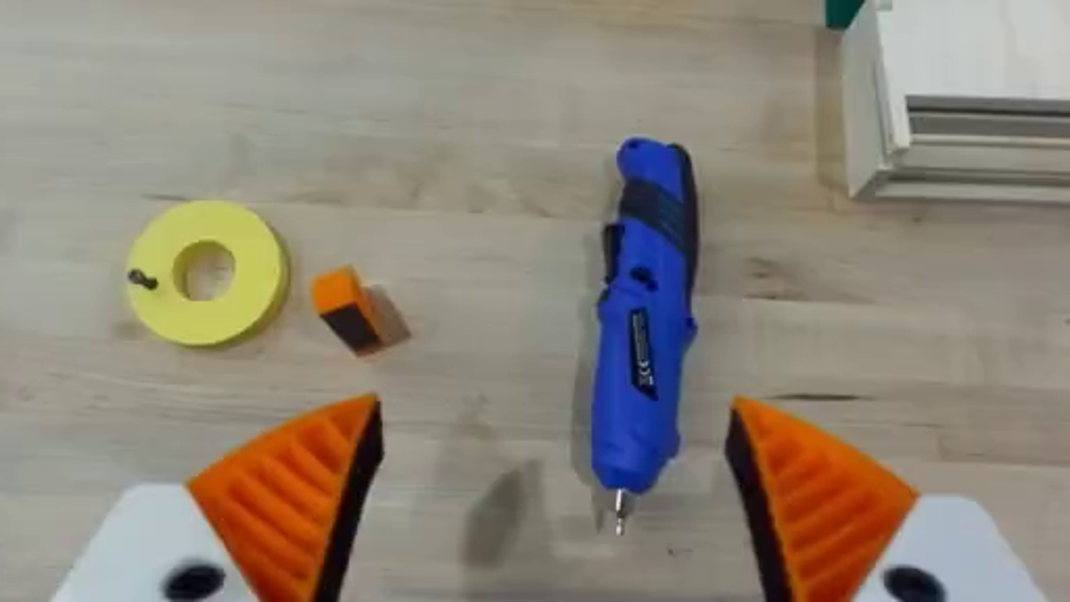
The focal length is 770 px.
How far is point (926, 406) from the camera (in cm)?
44.1
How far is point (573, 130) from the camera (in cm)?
48.0
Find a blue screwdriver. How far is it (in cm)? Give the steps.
Pixel: (653, 239)
Edge pixels: (600, 334), (692, 340)
Apparent size = sqrt((692 - 600)^2 + (340 - 334)^2) = 92 px
Real size ≈ 5.1 cm
Depth = focal length * real size / apparent size = 770 * 5.1 / 92 = 42.7 cm
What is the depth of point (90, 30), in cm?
49.6
